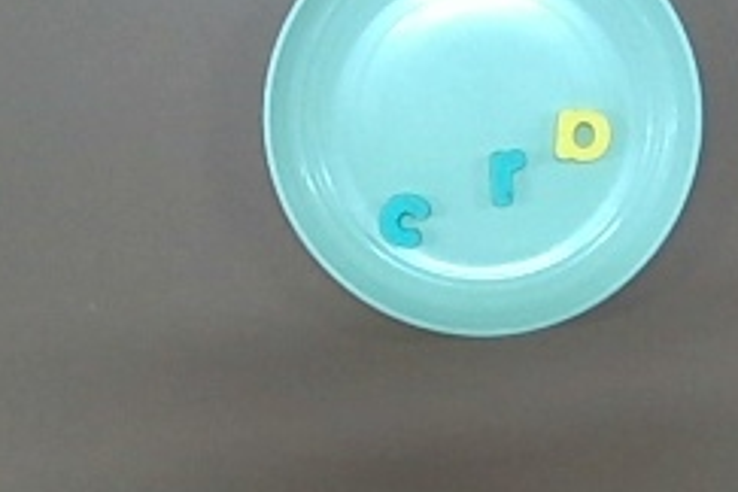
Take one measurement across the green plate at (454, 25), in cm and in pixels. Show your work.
Physical span: about 19.8 cm
Opposite edges: (262, 118), (703, 118)
Span in pixels = 703 - 262 = 441 px
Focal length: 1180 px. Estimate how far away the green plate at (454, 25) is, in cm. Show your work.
Distance from the camera = focal length * physical span / span in pixels = 1180 * 19.8 / 441 = 53.0 cm
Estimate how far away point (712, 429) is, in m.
0.574
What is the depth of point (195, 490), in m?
0.578
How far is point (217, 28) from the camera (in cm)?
54.9
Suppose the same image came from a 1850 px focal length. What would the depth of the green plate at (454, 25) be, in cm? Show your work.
Distance from the camera = focal length * physical span / span in pixels = 1850 * 19.8 / 441 = 83.1 cm
